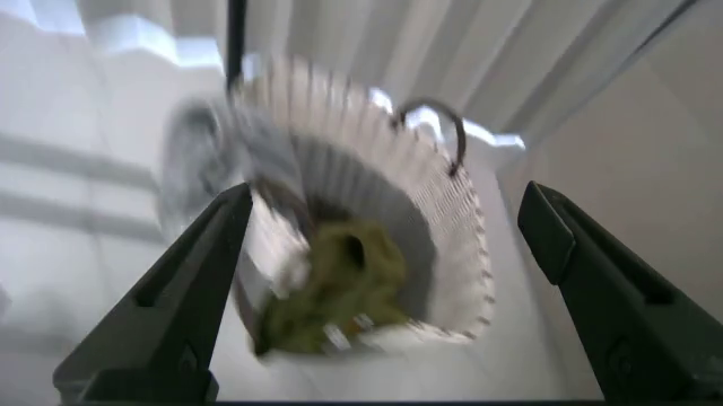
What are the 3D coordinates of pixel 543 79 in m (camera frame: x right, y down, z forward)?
(0.630, -0.426, 1.231)

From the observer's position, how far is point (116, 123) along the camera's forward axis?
3.290ft

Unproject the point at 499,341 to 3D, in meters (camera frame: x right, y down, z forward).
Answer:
(0.376, 0.364, 0.967)

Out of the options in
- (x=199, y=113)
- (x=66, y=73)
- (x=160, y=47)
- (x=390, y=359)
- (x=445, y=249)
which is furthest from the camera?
(x=160, y=47)

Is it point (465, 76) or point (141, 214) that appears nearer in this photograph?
point (141, 214)

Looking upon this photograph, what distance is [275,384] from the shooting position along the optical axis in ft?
2.469

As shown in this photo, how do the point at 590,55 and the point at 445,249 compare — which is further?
the point at 590,55

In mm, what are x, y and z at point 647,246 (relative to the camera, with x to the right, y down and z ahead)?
(669, 97, 833)

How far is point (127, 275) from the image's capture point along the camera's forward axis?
78.8 cm

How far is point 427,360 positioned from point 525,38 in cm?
99.1

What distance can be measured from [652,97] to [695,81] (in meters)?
0.089

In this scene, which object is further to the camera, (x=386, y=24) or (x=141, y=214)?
(x=386, y=24)

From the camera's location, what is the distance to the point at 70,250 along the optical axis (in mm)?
784

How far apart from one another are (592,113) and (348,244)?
40.57 inches

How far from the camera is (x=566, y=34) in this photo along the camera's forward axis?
109.9 cm

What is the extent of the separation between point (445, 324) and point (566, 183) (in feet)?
2.537

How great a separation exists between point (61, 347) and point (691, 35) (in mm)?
1526

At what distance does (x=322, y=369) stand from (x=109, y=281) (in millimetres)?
495

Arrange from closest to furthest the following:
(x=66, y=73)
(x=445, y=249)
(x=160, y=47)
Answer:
1. (x=445, y=249)
2. (x=66, y=73)
3. (x=160, y=47)

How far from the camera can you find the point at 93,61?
110.3cm

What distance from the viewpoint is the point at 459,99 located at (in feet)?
4.265

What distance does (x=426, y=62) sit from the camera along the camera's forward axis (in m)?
1.182

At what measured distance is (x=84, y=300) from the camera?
739mm
